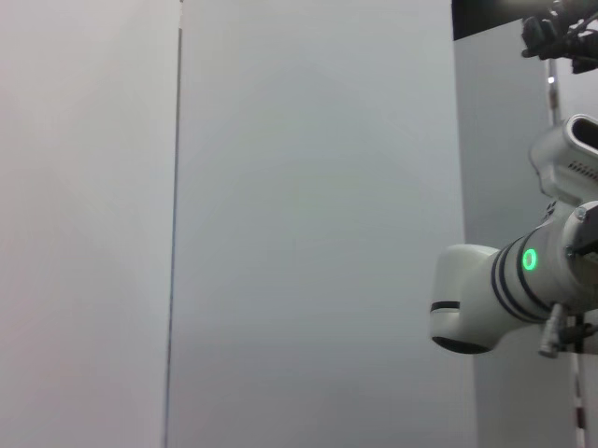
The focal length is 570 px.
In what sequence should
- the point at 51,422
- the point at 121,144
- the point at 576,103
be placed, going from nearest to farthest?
the point at 51,422 < the point at 121,144 < the point at 576,103

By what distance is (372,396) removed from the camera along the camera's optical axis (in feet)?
2.282

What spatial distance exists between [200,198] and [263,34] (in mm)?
241

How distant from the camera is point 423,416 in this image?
689 millimetres

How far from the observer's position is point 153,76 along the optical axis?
715 millimetres

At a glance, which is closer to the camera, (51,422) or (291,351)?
(51,422)

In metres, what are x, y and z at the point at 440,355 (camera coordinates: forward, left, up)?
(0.701, -0.181, -0.158)

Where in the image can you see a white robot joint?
[495,290]

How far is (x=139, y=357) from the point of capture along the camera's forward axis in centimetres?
66.6

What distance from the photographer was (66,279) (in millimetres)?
535

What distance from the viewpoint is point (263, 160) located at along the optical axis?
2.465 feet

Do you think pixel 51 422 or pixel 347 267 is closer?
pixel 51 422

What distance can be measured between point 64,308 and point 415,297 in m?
0.407

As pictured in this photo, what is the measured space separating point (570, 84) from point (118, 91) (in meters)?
0.990

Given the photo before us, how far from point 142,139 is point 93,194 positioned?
5.03 inches

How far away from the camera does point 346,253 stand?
726 mm

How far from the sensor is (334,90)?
760mm

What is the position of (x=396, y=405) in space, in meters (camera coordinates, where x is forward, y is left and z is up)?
(0.692, -0.125, -0.217)
